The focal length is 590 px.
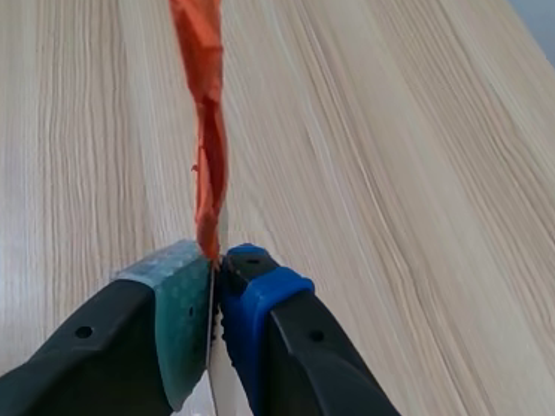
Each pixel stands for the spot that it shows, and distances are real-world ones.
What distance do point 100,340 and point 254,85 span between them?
0.478 metres

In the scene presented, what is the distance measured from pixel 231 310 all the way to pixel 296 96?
443mm

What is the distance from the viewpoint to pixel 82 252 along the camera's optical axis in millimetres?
431

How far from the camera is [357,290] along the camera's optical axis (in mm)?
423

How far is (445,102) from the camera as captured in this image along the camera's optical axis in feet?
1.780

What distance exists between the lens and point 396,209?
1.535ft

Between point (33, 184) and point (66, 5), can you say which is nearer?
point (33, 184)

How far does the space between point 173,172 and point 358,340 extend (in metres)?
0.202

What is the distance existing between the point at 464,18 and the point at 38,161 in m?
0.441

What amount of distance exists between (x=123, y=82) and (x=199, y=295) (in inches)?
18.05

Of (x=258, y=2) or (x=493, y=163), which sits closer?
(x=493, y=163)

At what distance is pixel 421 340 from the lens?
40.1 centimetres

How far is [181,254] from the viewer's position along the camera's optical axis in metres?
0.115

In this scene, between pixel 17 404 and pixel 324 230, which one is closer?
pixel 17 404

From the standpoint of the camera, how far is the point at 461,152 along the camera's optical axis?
50.7 centimetres

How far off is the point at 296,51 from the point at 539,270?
0.981 feet

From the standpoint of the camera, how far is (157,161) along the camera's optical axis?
485 millimetres

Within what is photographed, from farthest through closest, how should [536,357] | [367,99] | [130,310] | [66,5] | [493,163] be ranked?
[66,5]
[367,99]
[493,163]
[536,357]
[130,310]

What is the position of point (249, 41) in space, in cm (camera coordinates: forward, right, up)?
(57.9, -2.7, 16.1)

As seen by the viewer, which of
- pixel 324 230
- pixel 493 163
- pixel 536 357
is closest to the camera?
pixel 536 357

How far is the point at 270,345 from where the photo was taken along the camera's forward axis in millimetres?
97

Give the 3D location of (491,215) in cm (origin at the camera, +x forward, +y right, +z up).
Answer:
(46.8, 17.1, -0.6)

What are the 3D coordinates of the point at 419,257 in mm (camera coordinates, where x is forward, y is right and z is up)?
(441, 108, -38)
